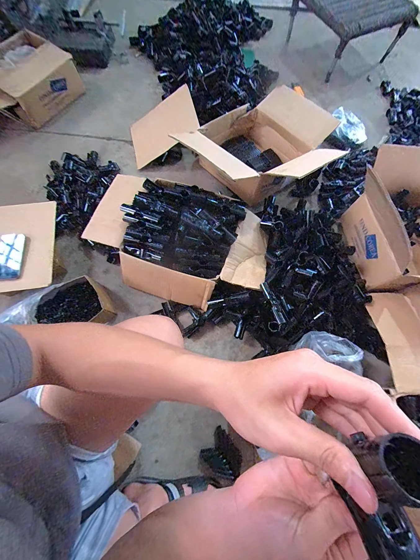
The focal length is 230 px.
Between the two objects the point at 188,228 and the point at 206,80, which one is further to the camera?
the point at 206,80

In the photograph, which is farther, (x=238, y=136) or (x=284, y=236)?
(x=238, y=136)

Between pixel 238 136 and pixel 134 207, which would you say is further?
pixel 238 136

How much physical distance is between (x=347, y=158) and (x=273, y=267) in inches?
26.54

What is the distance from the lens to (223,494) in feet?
0.818

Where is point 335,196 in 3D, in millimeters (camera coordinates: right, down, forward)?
(514, -343, 928)

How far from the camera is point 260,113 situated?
3.042 feet

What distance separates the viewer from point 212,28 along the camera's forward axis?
1.173 m

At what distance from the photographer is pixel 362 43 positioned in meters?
1.096

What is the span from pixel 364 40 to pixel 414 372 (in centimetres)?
150.1

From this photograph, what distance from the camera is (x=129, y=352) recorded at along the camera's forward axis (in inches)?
9.38

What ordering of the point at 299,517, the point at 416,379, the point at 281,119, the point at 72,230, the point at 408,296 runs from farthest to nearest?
the point at 281,119 → the point at 72,230 → the point at 408,296 → the point at 416,379 → the point at 299,517

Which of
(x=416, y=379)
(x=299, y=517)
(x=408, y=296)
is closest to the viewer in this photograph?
(x=299, y=517)

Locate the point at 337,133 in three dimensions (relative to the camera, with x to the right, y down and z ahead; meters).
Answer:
(0.544, -0.626, 0.966)

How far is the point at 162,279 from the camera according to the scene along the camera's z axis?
2.348 ft

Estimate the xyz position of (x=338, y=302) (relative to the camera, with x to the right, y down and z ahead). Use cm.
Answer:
(40.4, 6.9, 70.8)

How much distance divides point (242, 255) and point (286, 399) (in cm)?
57.1

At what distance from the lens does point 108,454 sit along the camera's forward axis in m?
0.455

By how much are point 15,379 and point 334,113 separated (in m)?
1.369

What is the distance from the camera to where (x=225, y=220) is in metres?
0.695

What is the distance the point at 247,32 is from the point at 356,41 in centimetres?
55.2

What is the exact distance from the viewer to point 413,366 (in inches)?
23.97

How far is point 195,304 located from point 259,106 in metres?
0.837
